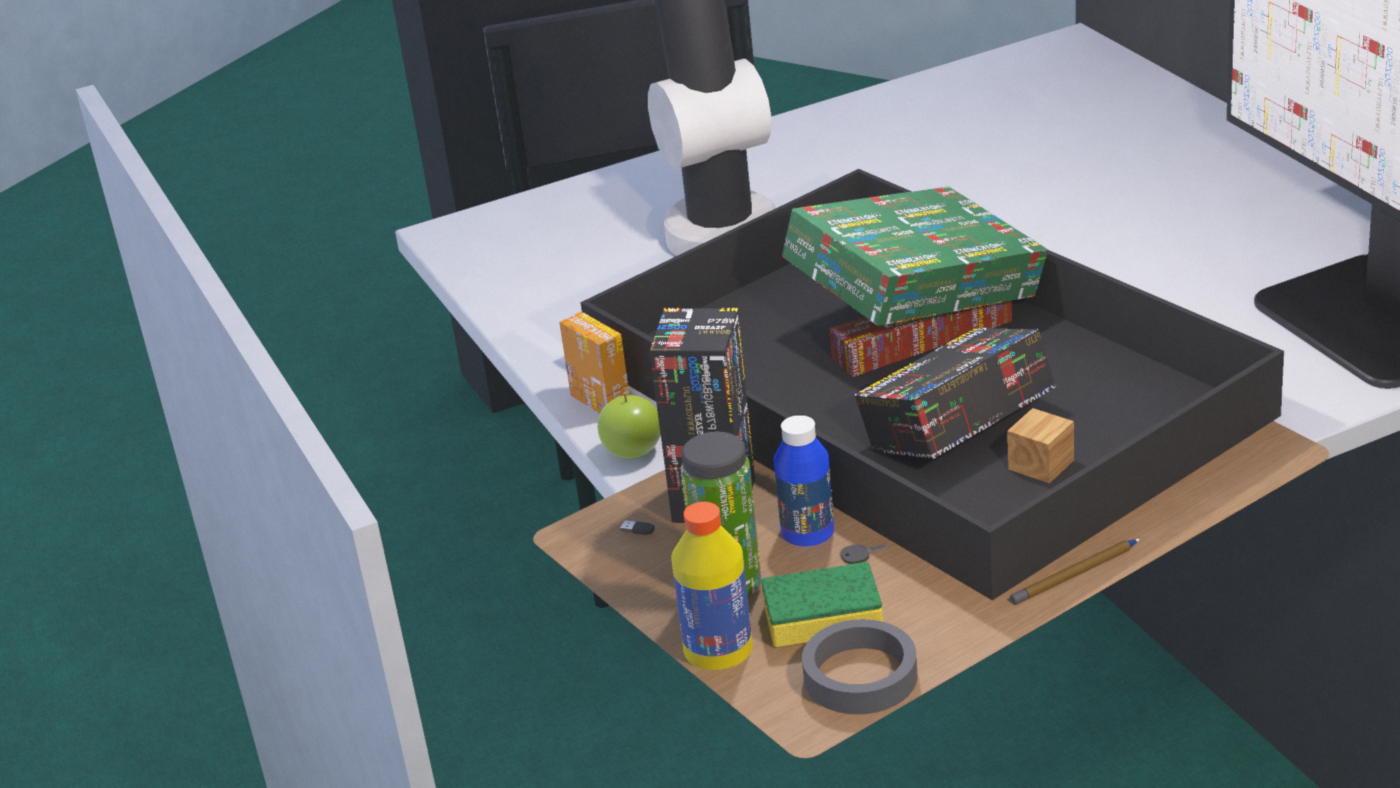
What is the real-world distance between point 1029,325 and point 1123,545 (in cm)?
40.7

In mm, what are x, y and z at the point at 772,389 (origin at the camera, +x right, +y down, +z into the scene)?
(75, -5, 2268)

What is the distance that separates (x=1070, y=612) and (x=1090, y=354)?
1222mm

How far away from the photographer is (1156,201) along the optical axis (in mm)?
2533

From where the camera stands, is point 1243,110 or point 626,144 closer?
point 1243,110

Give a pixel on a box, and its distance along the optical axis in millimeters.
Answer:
(913, 254), 2213 millimeters

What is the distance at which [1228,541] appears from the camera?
305.2 cm

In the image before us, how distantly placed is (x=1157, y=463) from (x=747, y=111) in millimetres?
668

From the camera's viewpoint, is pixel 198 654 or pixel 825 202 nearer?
pixel 825 202

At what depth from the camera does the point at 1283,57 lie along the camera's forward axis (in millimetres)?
2267

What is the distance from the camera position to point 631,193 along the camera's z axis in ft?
8.802

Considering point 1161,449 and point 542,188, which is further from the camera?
point 542,188

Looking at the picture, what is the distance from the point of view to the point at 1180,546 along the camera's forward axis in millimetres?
3177

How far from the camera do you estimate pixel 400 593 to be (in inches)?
142.84

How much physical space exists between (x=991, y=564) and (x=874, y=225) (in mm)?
472

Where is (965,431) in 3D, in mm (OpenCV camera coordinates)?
(254, 36, 2098)

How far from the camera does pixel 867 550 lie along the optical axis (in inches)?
79.49

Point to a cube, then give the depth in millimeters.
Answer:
(1040, 445), 2063 millimeters

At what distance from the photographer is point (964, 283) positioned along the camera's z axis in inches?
87.88
